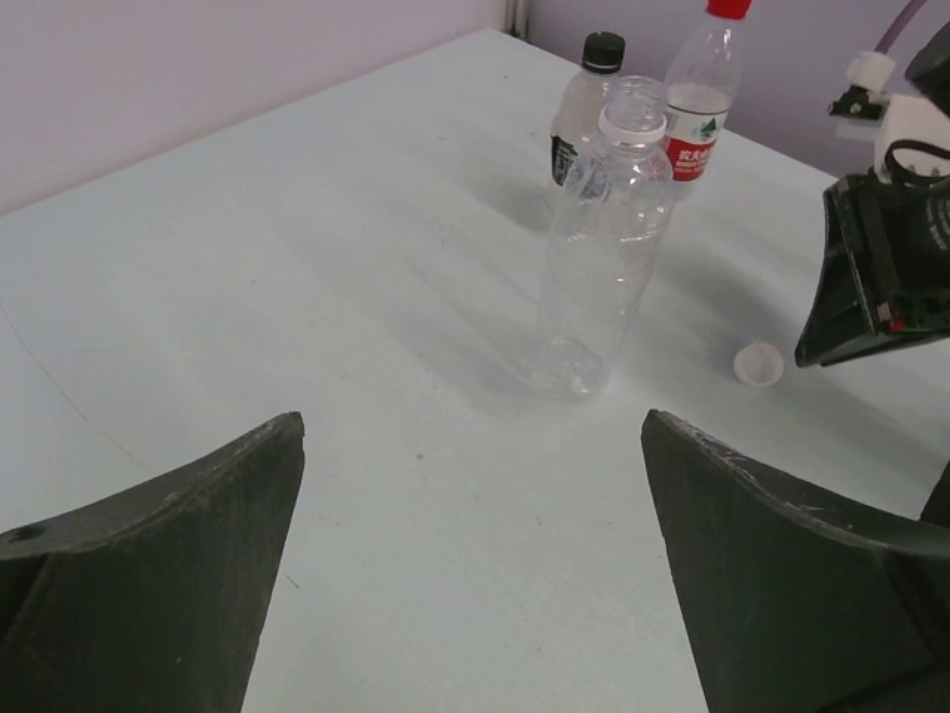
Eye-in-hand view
Please work out how wide the round black cap located at (604, 48) is. Measure in centimeters. A rough figure will do. 3
What depth does the camera see the white cap located at (760, 364) at (centimeters)? A rough figure will do. 43
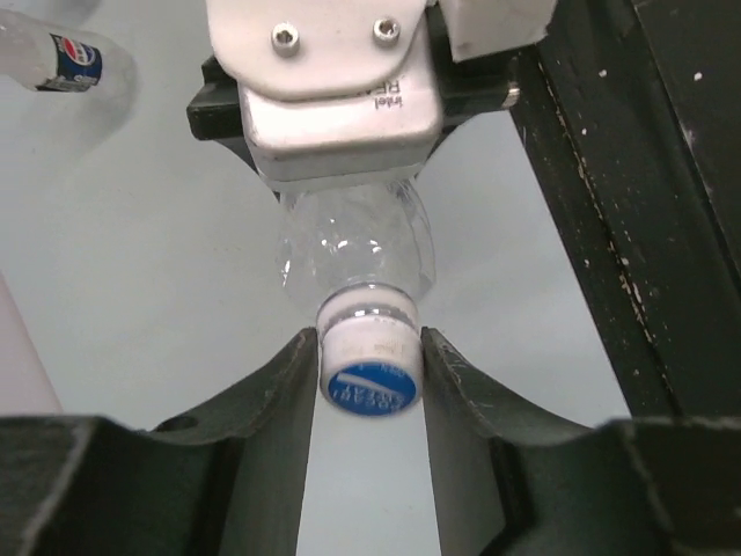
What depth does the camera see the white cap at (centimeters)? A rough figure will do. 12
